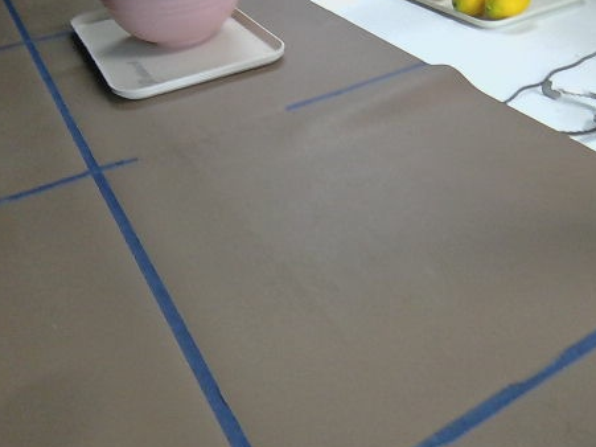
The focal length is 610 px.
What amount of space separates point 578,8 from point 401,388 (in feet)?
3.221

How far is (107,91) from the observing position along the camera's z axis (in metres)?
0.728

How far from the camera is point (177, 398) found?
38.1 cm

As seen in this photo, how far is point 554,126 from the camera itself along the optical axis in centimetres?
77.7

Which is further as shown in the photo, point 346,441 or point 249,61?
point 249,61

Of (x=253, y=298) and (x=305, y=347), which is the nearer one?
(x=305, y=347)

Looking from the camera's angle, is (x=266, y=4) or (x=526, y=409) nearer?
(x=526, y=409)

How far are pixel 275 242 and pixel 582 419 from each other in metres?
0.249

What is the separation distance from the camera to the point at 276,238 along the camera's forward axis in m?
0.492

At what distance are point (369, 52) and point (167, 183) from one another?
1.106 ft

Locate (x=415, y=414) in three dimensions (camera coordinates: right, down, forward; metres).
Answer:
(0.068, 0.111, 0.357)

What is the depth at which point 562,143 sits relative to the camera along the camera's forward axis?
0.564 meters

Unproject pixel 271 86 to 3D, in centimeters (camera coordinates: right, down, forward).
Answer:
(-3.1, -15.9, 70.8)

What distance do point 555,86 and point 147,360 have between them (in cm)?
71.6

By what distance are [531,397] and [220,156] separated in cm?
36.0

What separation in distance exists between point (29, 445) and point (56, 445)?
0.016 m

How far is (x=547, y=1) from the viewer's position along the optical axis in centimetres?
110.9

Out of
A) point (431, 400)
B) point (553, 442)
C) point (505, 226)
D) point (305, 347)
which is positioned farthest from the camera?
point (505, 226)

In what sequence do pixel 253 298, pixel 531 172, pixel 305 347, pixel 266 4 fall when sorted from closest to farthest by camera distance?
pixel 305 347
pixel 253 298
pixel 531 172
pixel 266 4

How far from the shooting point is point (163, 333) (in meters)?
0.423

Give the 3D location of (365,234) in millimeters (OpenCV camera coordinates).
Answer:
(54, 9, 486)

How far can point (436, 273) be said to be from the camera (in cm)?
44.5

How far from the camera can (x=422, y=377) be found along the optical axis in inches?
14.80
